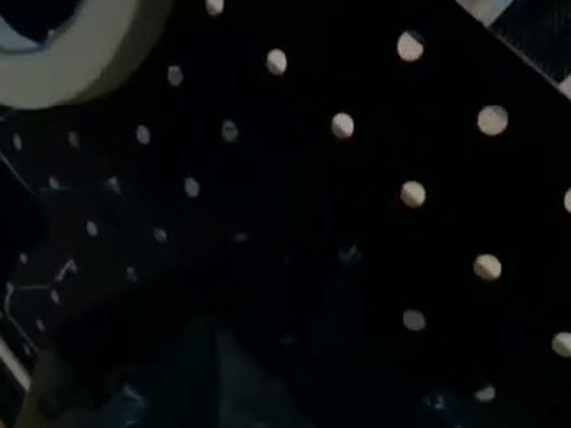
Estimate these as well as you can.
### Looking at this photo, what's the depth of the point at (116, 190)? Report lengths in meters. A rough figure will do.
I'd estimate 0.25 meters.

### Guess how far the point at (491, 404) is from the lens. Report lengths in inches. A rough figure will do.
Maybe 7 inches.

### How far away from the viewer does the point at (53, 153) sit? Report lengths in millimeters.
The camera is 258 millimeters from the point at (53, 153).

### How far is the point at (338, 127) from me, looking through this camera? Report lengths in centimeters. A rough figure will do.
That's 18 centimeters.

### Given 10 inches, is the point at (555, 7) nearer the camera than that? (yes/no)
yes

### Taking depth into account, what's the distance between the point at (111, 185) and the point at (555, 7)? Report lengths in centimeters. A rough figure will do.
I'd say 18 centimeters.

